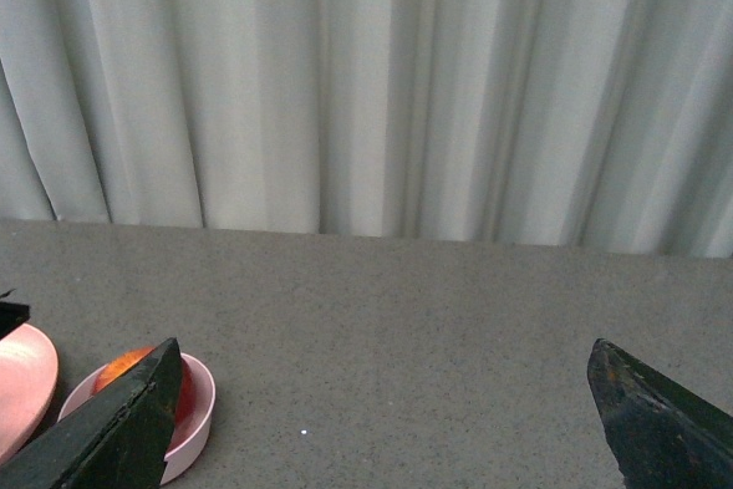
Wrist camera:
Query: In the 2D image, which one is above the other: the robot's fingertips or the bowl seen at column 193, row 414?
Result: The robot's fingertips
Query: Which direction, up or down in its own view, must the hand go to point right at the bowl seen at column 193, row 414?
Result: Down
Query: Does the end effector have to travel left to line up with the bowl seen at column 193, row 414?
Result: Yes
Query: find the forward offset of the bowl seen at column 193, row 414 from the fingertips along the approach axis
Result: 21 centimeters
